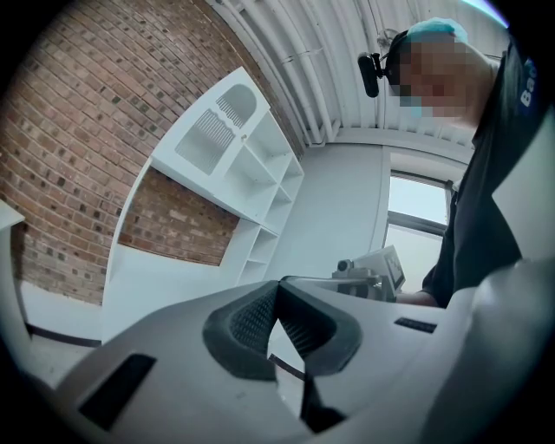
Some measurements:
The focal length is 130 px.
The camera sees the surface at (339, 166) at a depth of 144.2 cm.
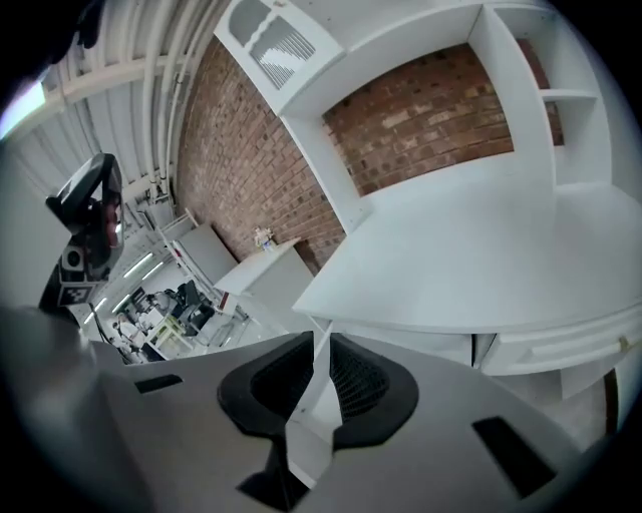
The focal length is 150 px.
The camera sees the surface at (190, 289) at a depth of 183.7 cm.
